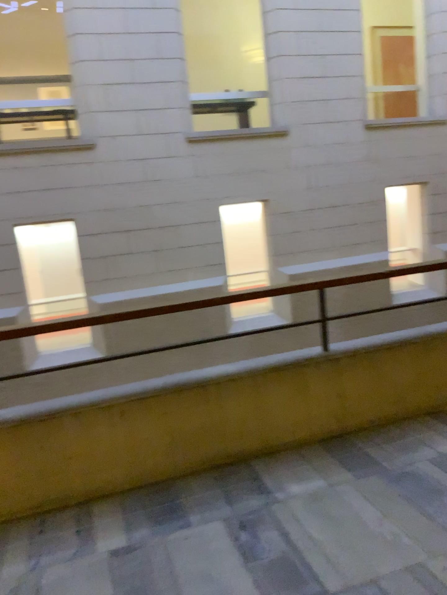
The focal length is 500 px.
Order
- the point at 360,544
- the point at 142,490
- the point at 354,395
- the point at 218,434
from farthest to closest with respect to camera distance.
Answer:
the point at 354,395
the point at 218,434
the point at 142,490
the point at 360,544

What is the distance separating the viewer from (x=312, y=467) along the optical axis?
258 centimetres

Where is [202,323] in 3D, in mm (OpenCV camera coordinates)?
(-111, 179, 2771)

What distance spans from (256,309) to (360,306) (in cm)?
70

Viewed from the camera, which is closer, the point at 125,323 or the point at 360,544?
the point at 360,544

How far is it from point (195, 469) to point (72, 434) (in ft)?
2.24

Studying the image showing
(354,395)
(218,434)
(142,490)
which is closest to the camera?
(142,490)

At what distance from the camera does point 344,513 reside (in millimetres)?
2174

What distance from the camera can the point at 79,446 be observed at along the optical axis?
2.53 meters

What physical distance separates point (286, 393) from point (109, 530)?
1180mm

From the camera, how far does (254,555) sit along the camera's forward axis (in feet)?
6.51

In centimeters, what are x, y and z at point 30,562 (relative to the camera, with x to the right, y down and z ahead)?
(-81, 114, 209)

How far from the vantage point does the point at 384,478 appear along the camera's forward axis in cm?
239

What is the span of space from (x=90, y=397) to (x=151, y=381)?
32 cm

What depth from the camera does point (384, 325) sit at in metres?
3.15

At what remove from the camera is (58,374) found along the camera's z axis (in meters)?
2.66

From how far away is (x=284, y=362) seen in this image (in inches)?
112

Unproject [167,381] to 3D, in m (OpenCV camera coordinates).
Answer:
(-0.29, 0.48, 2.64)

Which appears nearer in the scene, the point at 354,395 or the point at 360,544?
the point at 360,544

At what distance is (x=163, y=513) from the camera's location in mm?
2326

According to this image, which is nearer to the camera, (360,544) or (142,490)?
(360,544)

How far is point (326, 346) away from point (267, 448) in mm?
698

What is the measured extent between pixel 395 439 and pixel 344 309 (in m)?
0.80
